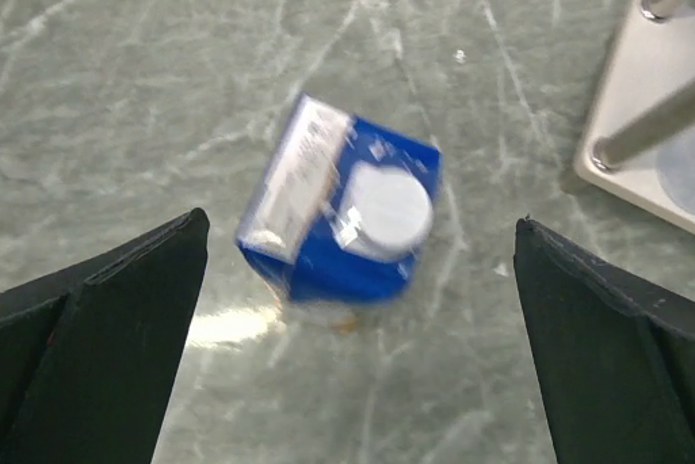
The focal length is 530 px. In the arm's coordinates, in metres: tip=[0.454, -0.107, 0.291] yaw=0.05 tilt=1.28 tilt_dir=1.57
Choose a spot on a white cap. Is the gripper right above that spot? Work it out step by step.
White cap: at (390, 201)
Where the gripper would land: (344, 261)
Offset right in the picture ~ 0.015 m
Offset up in the picture ~ 0.020 m
Picture right, in the arm's axes = (cos(yaw), sin(yaw)) = (cos(0.05), sin(0.05)) = (0.999, 0.050)
Picture up, in the arm's axes = (-sin(yaw), cos(yaw)) = (-0.050, 0.999)
Move = offset right * picture right + offset up * picture up = 0.015 * (0.999, 0.050) + 0.020 * (-0.050, 0.999) = (0.014, 0.021) m
Target = tip + move = (0.454, -0.107) + (0.014, 0.021) = (0.468, -0.086) m
Length of the move = sqrt(0.014**2 + 0.021**2) = 0.025 m
Lined up (within 0.02 m)? 0.025 >= 0.02, so no
